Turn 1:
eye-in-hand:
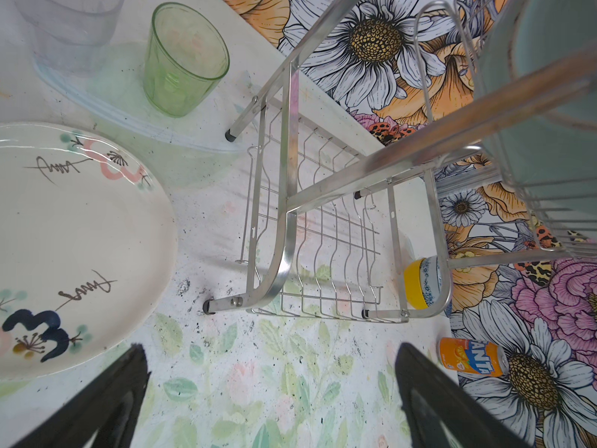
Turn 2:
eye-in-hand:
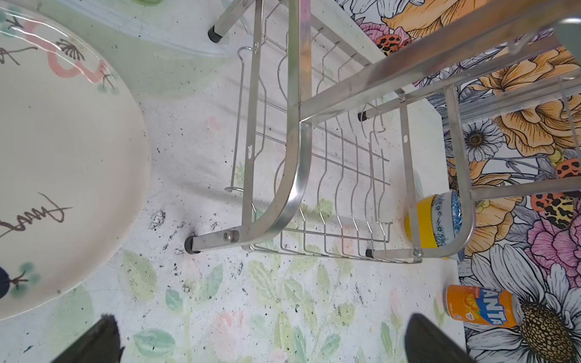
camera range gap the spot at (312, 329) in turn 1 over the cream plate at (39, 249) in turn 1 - 20.2 centimetres.
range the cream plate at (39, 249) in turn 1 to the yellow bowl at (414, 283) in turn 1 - 58.6 centimetres.
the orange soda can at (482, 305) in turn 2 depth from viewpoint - 60.2 centimetres.
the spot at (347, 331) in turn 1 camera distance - 45.0 centimetres.
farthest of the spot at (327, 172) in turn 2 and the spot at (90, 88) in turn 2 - The spot at (327, 172) in turn 2.
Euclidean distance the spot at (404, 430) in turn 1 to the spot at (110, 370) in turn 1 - 57.9 centimetres.
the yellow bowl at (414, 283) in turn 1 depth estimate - 55.1 centimetres.
